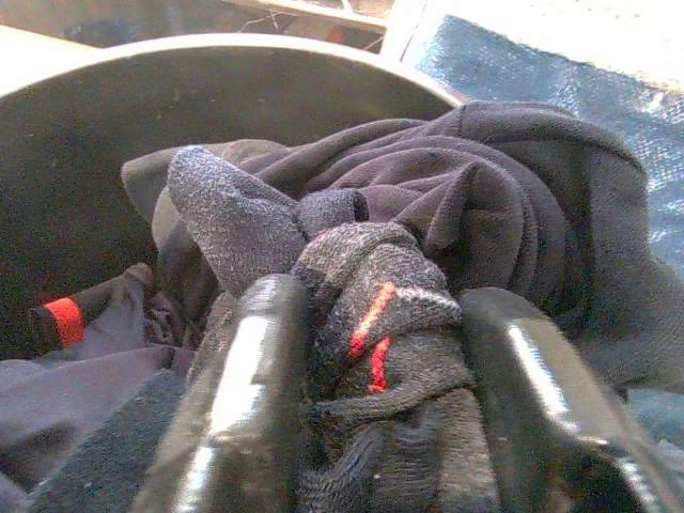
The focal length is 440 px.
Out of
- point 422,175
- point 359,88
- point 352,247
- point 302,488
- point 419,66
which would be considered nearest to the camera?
point 302,488

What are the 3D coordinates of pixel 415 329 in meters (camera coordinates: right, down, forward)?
(0.014, 0.015, 0.088)

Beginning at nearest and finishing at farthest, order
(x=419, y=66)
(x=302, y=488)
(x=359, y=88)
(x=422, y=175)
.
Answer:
(x=302, y=488)
(x=422, y=175)
(x=359, y=88)
(x=419, y=66)

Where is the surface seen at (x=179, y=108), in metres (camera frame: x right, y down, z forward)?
(-0.092, -0.082, 0.239)

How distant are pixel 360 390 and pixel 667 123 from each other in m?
0.279

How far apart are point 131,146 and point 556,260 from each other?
0.227 meters

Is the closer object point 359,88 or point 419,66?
point 359,88

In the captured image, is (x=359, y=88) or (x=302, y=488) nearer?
(x=302, y=488)

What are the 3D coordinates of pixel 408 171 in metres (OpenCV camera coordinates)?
(0.020, -0.027, 0.135)

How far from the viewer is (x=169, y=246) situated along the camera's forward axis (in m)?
0.243

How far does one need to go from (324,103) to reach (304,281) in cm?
16.5

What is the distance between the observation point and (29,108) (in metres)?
0.201

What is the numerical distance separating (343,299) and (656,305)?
0.080 metres

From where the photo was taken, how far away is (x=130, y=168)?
25.1cm

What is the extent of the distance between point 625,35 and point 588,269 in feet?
0.596

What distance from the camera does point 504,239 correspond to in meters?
0.116

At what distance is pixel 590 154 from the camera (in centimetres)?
12.4

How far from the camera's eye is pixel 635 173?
0.385ft

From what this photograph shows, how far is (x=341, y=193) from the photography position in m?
0.125

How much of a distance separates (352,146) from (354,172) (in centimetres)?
3.5

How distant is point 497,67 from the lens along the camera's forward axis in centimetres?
28.5

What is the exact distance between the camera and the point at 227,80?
23.5 centimetres
